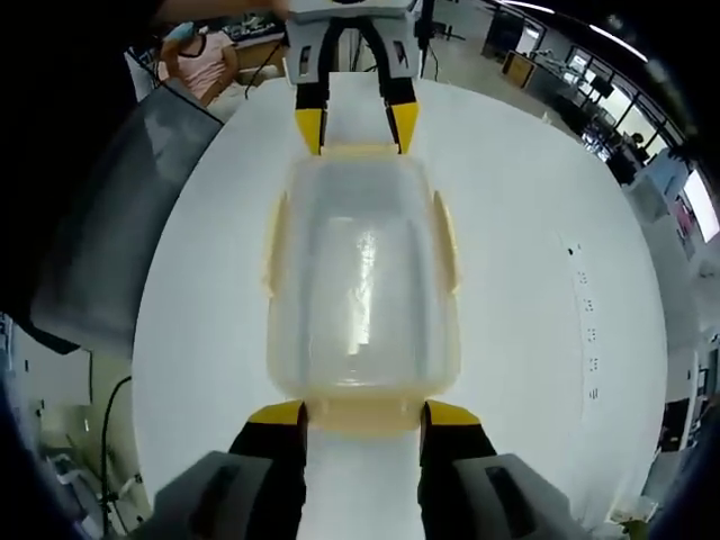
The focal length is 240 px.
What is the distance between the camera and point (385,458) (cm)? No need to be exact. Spell it out.
Answer:
Seventeen centimetres
What is the distance between the camera and point (270,356) (cm)? No need to be exact. Spell it out.
Answer:
Nineteen centimetres
What is the distance between the camera and point (363,201) (cm)? No need to be exact. Spell it out.
Answer:
Twenty-two centimetres
What is the distance between the camera and point (235,244) (cm)? No need to be exact. Spell it out.
Answer:
Twenty-three centimetres
What is the distance between the camera and point (477,366) (cm)? No need to be exact. Spell it out.
Answer:
Twenty centimetres
What is the distance between the camera and point (466,99) (cm)? No need to be exact. Spell it out.
Answer:
Thirty-eight centimetres
Please tell me the depth of point (374,492) as seen from the camera. Answer in cm. No need to be exact. Spell it out.
Answer:
Sixteen centimetres
Estimate, in the real 3D scene, the distance from point (363,201) to point (385,458). Answer in cm. No need to be exact. Spell it out.
Answer:
Twenty-four centimetres
